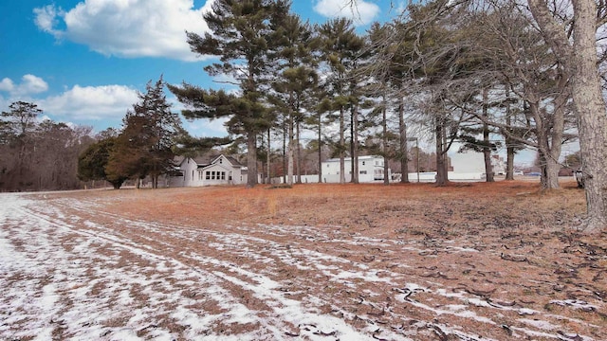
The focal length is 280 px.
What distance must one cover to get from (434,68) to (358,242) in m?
6.20

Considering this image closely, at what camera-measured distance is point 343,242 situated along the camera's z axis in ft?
16.1

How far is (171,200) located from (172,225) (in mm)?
8033

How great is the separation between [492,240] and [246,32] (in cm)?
1632

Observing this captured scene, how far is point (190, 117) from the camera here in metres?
16.5

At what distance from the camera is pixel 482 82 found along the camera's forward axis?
23.4ft

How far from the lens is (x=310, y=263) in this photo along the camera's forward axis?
378 cm

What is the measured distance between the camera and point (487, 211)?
23.2ft

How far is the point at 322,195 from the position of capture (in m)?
12.0

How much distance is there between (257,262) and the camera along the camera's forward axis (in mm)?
3914

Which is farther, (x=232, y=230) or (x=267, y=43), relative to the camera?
(x=267, y=43)

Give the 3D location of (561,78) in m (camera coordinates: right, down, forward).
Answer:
(7.48, -2.68, 8.23)

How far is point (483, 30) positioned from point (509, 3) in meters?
0.63

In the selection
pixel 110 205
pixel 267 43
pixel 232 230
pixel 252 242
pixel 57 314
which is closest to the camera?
pixel 57 314

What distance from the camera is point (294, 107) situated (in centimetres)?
1995

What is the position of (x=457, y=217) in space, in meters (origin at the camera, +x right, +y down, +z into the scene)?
(3.55, 1.08, 6.53)

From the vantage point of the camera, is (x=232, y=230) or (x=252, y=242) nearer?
(x=252, y=242)

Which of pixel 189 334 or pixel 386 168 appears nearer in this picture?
pixel 189 334

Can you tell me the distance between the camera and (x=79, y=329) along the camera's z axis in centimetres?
226

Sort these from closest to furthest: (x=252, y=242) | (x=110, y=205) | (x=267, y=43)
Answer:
(x=252, y=242), (x=110, y=205), (x=267, y=43)

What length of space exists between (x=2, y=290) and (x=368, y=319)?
3960mm

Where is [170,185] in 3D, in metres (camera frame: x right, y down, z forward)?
(-17.52, 1.93, 37.28)

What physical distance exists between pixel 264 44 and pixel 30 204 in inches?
599
